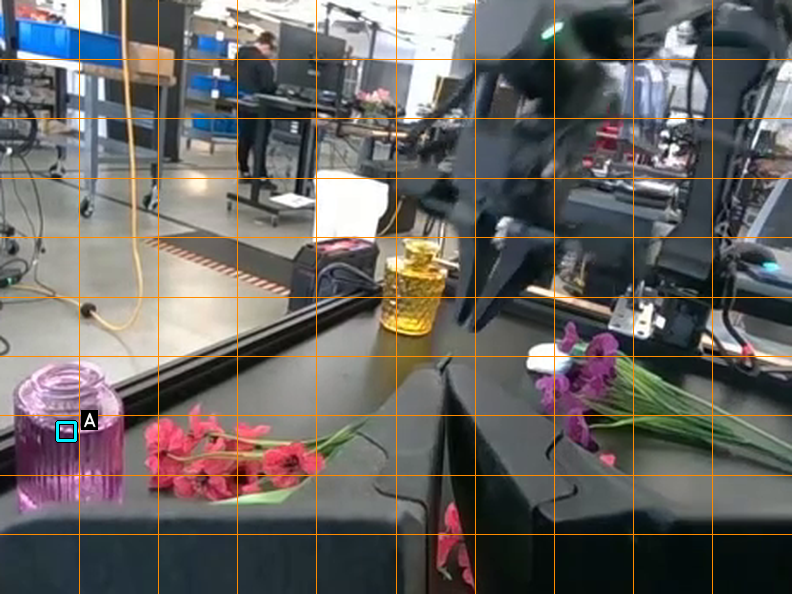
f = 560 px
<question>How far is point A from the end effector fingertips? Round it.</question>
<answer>10 in.</answer>
